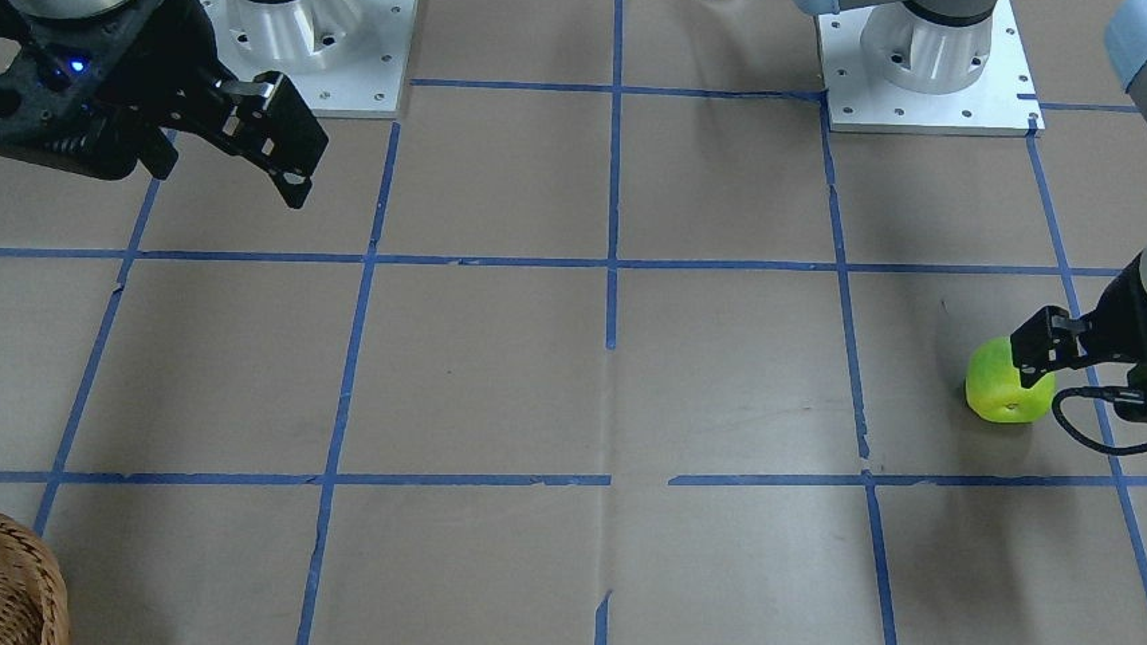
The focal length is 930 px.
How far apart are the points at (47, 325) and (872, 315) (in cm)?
80.9
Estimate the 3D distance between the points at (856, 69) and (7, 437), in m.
0.95
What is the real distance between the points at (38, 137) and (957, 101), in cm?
92.5
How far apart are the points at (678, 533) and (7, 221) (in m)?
0.76
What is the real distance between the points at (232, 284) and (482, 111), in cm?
32.7
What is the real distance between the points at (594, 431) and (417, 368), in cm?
18.5
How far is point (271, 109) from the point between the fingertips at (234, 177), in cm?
11.8
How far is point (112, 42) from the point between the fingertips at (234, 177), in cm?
16.1
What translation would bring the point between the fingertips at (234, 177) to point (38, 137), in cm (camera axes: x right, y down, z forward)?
-0.1, 1.3, -17.9
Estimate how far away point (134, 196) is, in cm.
98.3
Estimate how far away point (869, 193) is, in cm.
103.6
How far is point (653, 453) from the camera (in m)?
0.86
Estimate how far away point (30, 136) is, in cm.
41.6
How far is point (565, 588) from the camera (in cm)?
80.2
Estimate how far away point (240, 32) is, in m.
1.04
